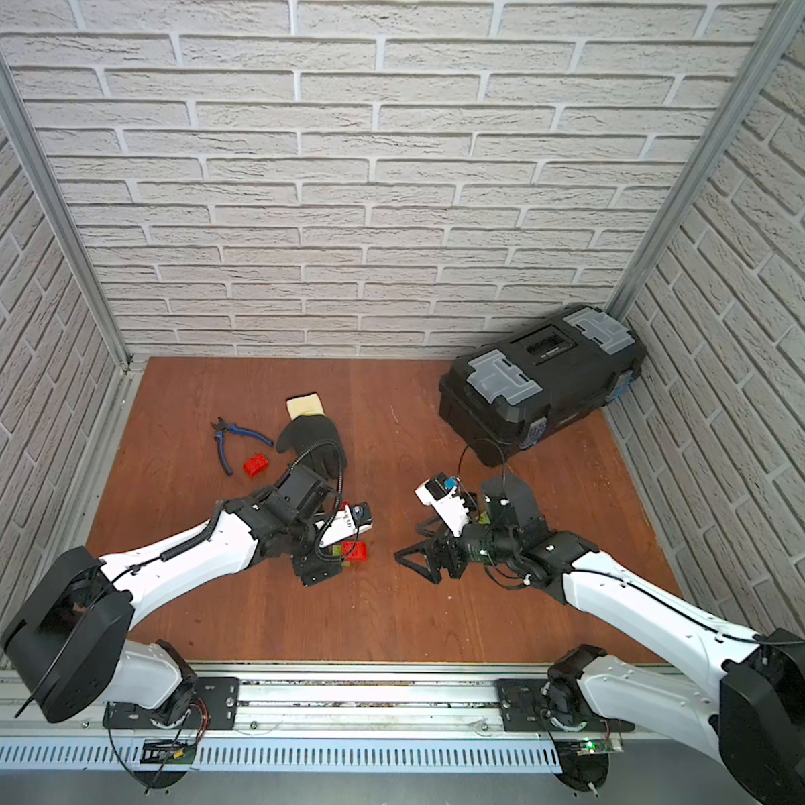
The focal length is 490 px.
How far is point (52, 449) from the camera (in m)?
0.967
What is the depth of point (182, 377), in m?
1.199
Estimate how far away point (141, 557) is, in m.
0.489
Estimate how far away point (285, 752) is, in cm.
72.1
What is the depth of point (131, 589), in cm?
45.4
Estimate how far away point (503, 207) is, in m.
0.965
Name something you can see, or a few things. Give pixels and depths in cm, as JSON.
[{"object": "black plastic toolbox", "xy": [504, 396], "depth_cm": 92.5}, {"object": "blue handled pliers", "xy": [221, 428], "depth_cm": 107.5}, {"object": "red curved lego brick", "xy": [257, 463], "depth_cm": 101.4}]
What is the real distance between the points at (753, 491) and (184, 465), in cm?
102.5
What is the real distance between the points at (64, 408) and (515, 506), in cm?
88.5
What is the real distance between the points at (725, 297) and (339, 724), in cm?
95.2
